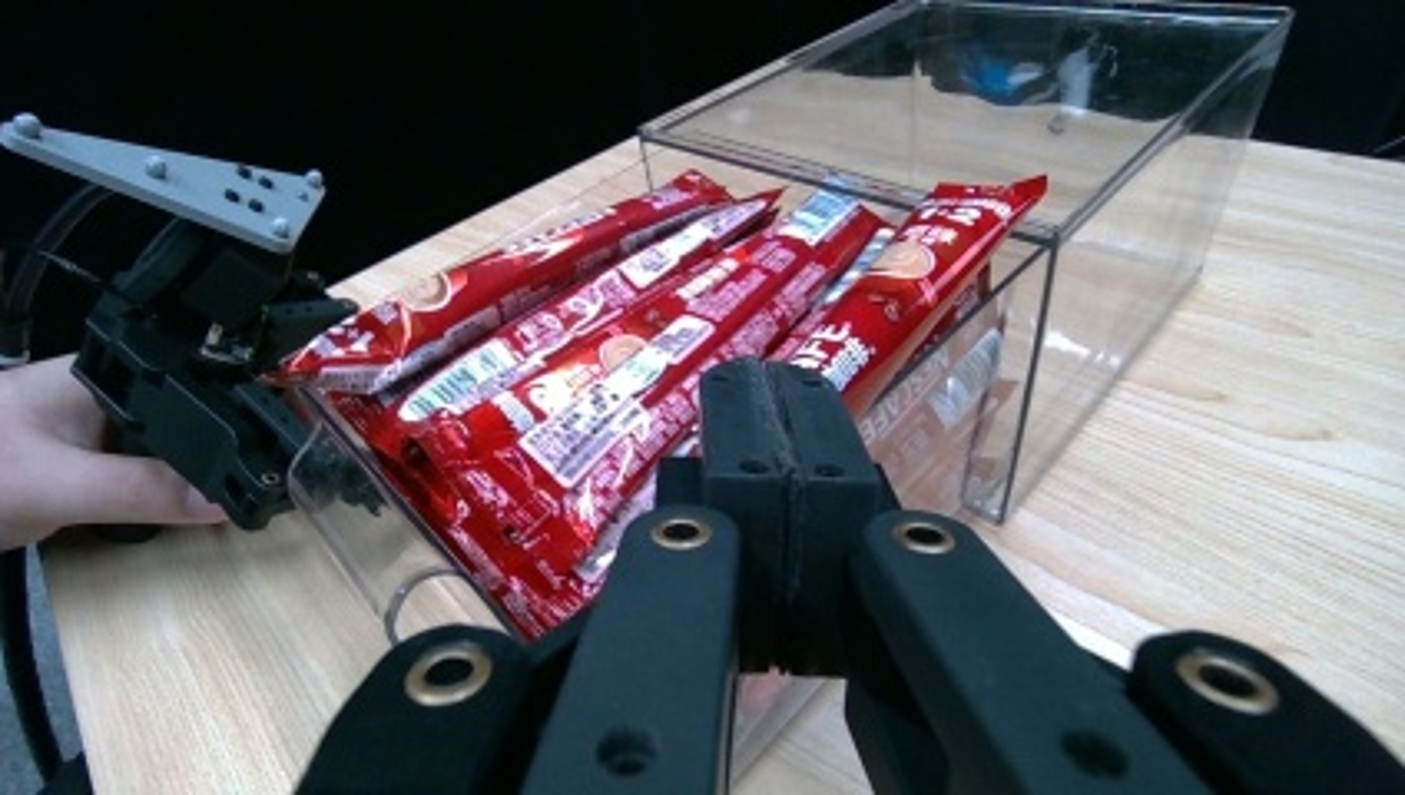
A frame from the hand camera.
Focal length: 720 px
nearest to cam (the red sachet at (425,322)|the box at (1098,94)): the red sachet
